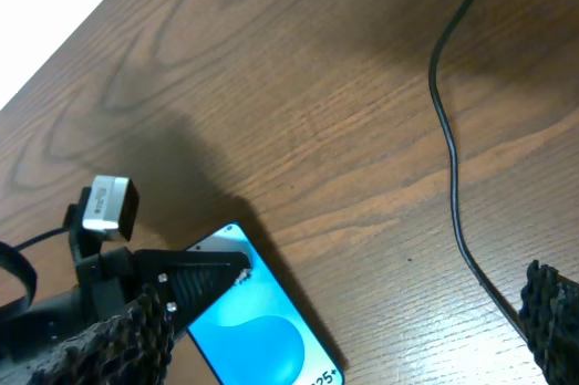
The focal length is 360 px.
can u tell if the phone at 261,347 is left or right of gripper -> Left.
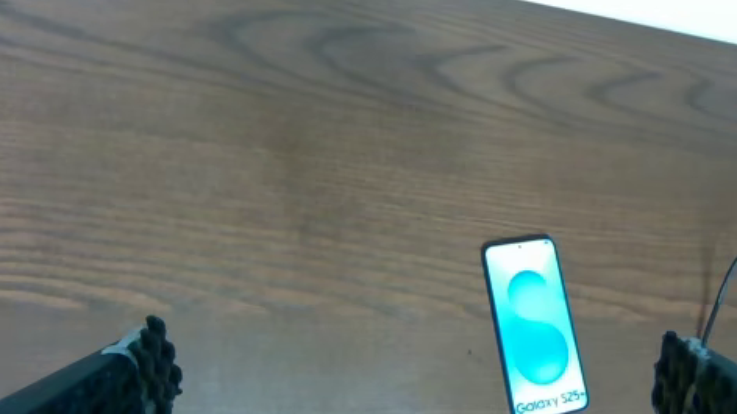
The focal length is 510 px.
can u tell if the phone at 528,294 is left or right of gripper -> Right.
